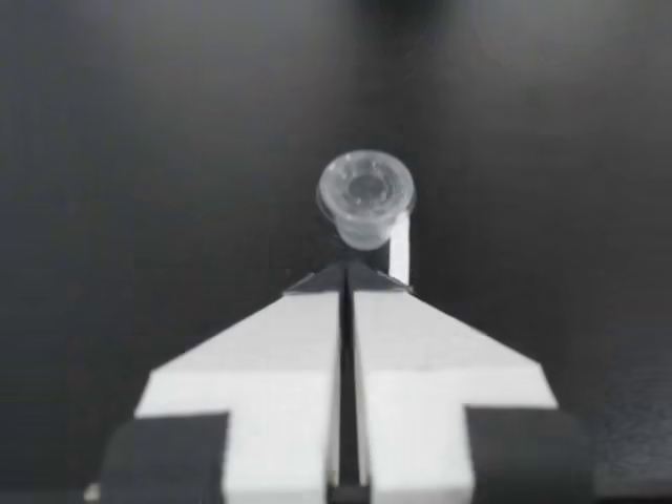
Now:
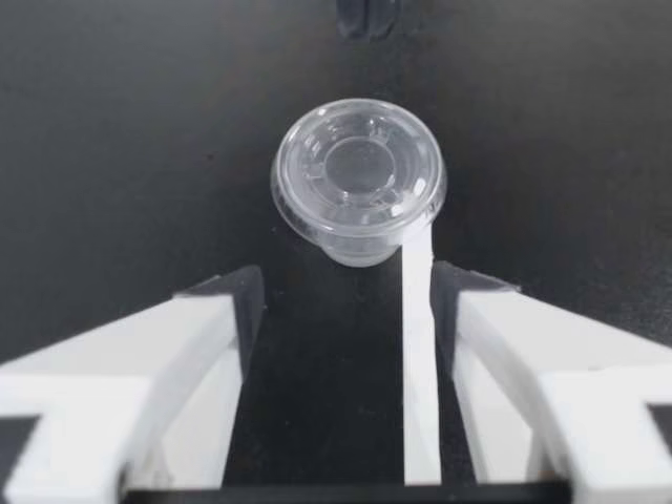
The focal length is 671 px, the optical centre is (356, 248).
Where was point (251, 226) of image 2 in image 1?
[302, 225]
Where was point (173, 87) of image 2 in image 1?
[255, 146]
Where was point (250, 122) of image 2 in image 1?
[302, 167]
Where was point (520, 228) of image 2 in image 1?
[459, 229]
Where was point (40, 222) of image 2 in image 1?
[178, 220]
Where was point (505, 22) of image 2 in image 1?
[457, 113]
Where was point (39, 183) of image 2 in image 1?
[177, 198]
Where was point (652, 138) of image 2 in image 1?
[541, 182]
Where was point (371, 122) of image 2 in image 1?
[374, 164]
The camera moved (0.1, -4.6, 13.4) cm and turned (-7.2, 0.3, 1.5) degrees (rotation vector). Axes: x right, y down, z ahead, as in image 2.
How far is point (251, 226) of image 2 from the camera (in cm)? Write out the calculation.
Match in image 1: (302, 225)
Lens distortion: small
With the camera's turn undone = (302, 225) rotated by (7.2, -0.3, -1.5) degrees = (296, 141)
Parallax in y = 141 − 226 = -85 px
Pixels from centre = 141 − 248 = -107 px
Depth = (focal length × move down − pixels from centre × move ahead) ÷ parallax = (671 × (-4.6) − (-107) × 13.4) ÷ (-85) = (-3086.6 − (-1433.8)) ÷ (-85) = -1652.8 ÷ (-85) = 19.4 cm
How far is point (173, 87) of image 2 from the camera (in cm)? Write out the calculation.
Match in image 1: (255, 146)
Lens distortion: small
With the camera's turn undone = (255, 146) rotated by (7.2, -0.3, -1.5) degrees = (245, 60)
Parallax in x = 245 − 173 = 72 px
Pixels from centre = 245 − 356 = -111 px
Depth = (focal length × move right − pixels from centre × move ahead) ÷ parallax = (671 × 0.1 − (-111) × 13.4) ÷ 72 = (67.1 − (-1487.4)) ÷ 72 = 1554.5 ÷ 72 = 21.6 cm
